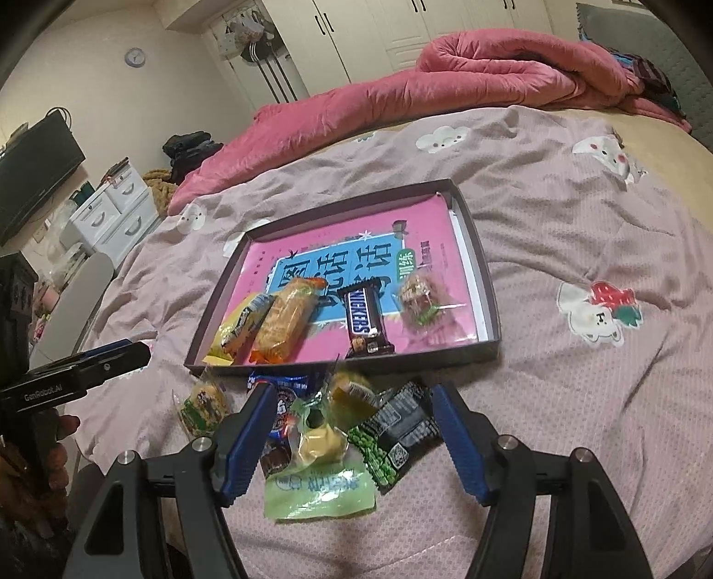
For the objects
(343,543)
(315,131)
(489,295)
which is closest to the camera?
(343,543)

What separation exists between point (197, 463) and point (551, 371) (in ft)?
0.68

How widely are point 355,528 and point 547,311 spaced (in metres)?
0.22

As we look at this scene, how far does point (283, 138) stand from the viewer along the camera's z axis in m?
0.66

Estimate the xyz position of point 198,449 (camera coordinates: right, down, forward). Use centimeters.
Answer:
(-4.8, 4.7, 6.5)

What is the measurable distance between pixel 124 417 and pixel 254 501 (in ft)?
0.90

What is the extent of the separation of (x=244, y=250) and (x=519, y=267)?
0.36m

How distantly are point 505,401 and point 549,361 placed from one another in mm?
44

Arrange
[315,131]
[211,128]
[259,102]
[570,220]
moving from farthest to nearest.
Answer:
1. [259,102]
2. [211,128]
3. [315,131]
4. [570,220]

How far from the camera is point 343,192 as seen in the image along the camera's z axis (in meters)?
0.40

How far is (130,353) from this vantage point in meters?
0.15

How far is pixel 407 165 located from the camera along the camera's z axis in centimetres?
38.7

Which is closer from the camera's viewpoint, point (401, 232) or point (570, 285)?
point (570, 285)

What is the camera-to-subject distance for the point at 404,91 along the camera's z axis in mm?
588

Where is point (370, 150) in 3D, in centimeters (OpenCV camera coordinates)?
(2.6, -25.8, 47.6)

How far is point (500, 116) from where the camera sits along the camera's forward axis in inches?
14.82

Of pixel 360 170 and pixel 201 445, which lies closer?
pixel 201 445

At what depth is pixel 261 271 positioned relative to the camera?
36.6cm

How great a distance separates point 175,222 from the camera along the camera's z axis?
0.57 m

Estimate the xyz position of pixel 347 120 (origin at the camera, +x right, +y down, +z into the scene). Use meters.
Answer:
(-0.024, -0.441, 0.636)

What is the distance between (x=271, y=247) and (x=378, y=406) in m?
0.29

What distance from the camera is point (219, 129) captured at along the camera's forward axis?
7.685ft
